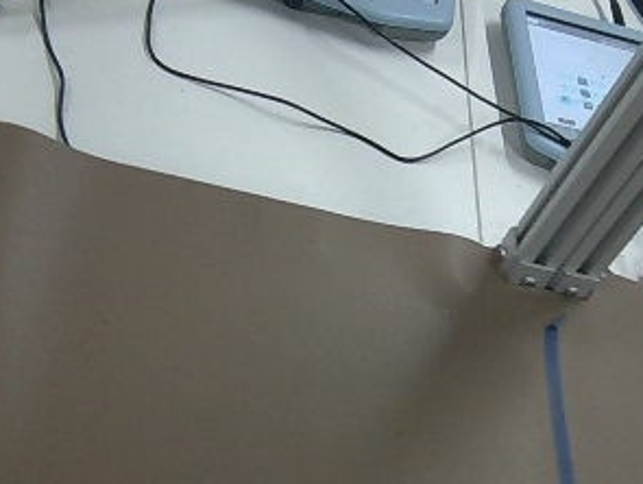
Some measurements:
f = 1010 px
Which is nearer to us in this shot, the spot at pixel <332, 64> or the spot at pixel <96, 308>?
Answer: The spot at pixel <96, 308>.
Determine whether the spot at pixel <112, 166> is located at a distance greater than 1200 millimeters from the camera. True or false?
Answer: False.
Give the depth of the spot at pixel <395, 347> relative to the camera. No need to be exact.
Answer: 615 millimeters.
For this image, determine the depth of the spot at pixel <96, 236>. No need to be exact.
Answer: 603 millimeters.
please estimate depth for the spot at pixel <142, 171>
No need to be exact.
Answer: 643 millimeters.
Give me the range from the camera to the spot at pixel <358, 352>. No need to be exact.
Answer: 605 millimeters.
